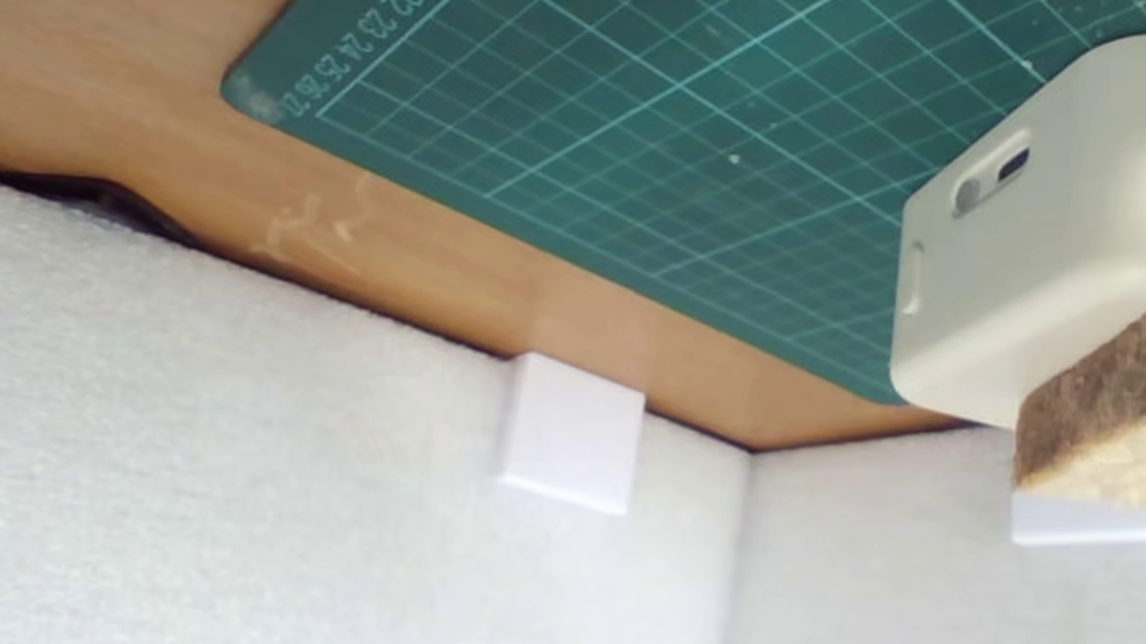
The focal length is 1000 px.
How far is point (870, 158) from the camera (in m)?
0.289
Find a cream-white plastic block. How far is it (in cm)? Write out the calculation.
Location: (573, 414)
Opposite edges: (554, 499), (585, 372)
Size in pixels = √((585 − 554)² + (499 − 372)²) = 131 px
True size ≈ 6.6 cm
Depth = focal length × true size ÷ size in pixels = 1000 × 6.6 ÷ 131 = 50.4 cm
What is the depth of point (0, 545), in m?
0.365
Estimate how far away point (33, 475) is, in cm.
37.4
